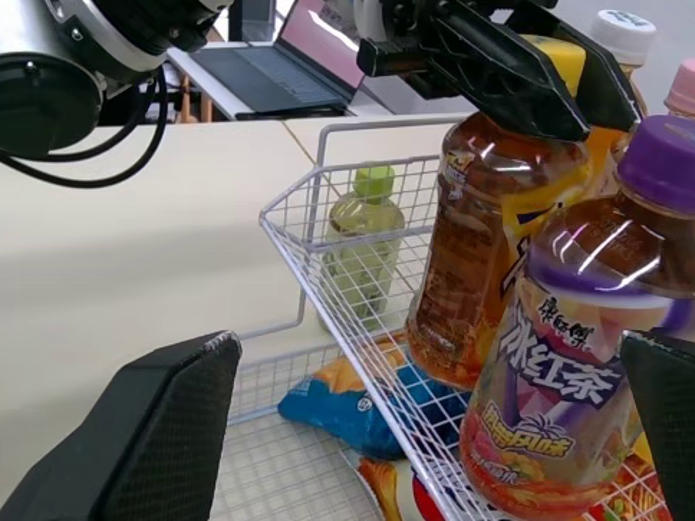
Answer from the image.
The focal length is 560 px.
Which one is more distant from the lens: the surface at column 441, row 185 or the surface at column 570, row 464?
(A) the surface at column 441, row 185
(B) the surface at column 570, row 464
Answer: A
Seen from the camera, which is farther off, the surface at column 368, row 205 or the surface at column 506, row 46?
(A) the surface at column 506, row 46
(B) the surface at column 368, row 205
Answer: B
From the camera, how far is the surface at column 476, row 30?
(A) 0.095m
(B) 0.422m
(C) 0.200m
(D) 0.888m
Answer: C
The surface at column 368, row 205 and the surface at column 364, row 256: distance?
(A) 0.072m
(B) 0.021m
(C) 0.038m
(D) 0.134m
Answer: C
